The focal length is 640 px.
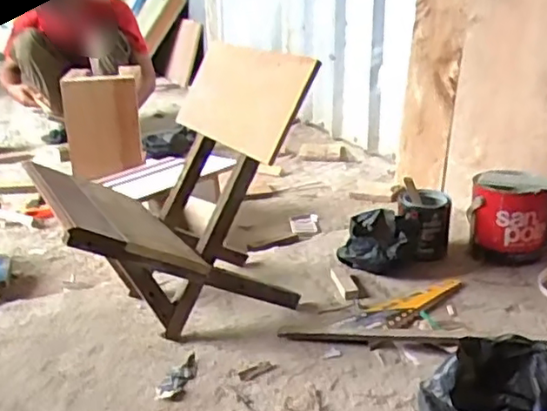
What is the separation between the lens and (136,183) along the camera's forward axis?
1533 mm

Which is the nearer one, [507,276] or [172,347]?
[172,347]

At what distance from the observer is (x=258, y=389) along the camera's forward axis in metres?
0.93

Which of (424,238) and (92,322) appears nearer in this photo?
(92,322)

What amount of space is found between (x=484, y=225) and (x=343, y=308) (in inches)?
14.04

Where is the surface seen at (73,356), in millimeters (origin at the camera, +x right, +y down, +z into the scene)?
(-316, 238, 1011)

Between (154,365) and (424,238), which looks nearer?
(154,365)

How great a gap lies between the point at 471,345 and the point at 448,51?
3.556ft

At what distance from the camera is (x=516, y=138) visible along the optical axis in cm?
145.0

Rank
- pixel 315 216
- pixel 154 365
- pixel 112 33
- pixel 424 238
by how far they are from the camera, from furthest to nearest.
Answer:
pixel 112 33 > pixel 315 216 > pixel 424 238 > pixel 154 365

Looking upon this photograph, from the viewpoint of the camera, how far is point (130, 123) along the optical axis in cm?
187.6

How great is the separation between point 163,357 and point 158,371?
45 millimetres

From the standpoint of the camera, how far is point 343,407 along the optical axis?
888mm

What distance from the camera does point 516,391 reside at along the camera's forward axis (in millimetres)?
847

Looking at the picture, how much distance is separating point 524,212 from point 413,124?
1.954 ft

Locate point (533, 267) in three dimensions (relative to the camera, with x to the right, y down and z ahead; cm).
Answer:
(52.4, 12.5, 128.6)

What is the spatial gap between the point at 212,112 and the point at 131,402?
48.3 cm

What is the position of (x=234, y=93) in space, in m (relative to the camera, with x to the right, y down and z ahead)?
(-0.063, -0.180, 1.032)

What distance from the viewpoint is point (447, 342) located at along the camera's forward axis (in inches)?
38.65

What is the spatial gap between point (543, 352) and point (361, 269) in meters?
0.47

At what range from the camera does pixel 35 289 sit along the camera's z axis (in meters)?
1.30

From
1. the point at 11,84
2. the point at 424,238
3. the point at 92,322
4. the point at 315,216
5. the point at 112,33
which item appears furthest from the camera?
the point at 11,84

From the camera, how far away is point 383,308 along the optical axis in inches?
44.61
